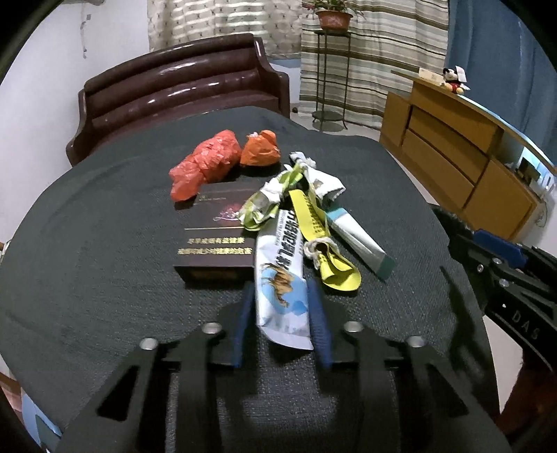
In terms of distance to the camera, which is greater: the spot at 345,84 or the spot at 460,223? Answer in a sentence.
The spot at 345,84 sits farther back.

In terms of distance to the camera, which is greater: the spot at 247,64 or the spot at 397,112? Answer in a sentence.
The spot at 247,64 sits farther back.

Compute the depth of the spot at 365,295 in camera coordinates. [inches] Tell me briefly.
4.7in, roughly.

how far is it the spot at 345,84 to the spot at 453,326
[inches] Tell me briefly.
Around 74.9in, point to point.

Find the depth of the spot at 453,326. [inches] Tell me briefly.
Close to 3.8in.

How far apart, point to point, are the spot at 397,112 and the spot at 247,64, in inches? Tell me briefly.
52.5in or so.

